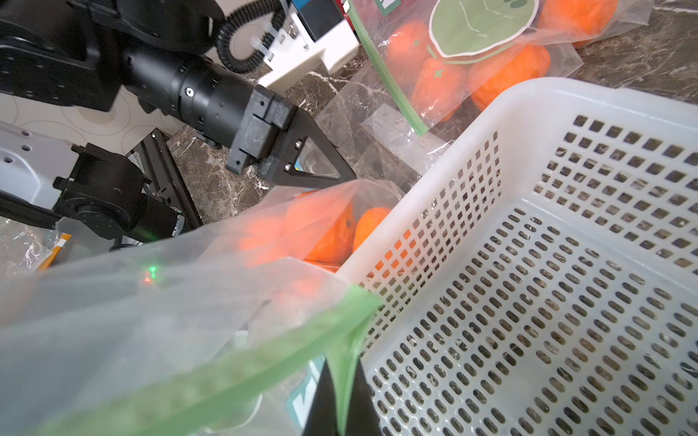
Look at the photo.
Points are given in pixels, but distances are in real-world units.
Tell me the distance between the spot at <483, 211> and the spot at <501, 175>.
Answer:
36mm
Is the spot at <122, 226> nearer to the camera than the spot at <50, 243>, or the other way round?
a) the spot at <122, 226> b) the spot at <50, 243>
Answer:
a
Need depth of the spot at <136, 110> from the camera.
a) 553mm b) 1216mm
Answer:
a
In this image, is the spot at <483, 211> over 140mm away from the camera?
a) Yes b) No
Answer:
a
Which is at a greater distance from the camera, the spot at <501, 175> or the spot at <535, 123>?
a) the spot at <501, 175> b) the spot at <535, 123>
Answer:
a
From where this photo was taken, how far away is the spot at <561, 185>?
a) 235mm b) 108mm
Answer:
a
